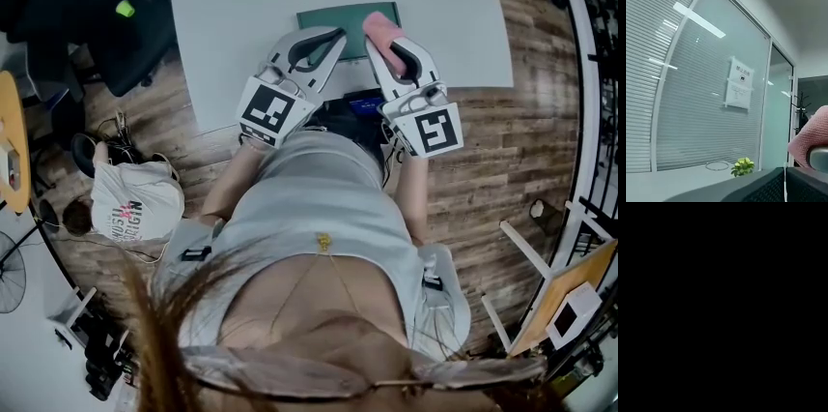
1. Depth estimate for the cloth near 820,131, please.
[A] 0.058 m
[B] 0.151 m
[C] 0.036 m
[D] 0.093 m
D
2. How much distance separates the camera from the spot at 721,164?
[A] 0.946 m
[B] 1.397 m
A
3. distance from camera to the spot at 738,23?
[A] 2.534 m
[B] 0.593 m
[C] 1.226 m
C
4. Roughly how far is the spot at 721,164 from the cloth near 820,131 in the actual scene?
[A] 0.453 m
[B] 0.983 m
B
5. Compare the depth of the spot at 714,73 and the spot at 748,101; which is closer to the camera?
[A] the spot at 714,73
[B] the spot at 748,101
A
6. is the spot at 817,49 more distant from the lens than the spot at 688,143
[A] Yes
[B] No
A
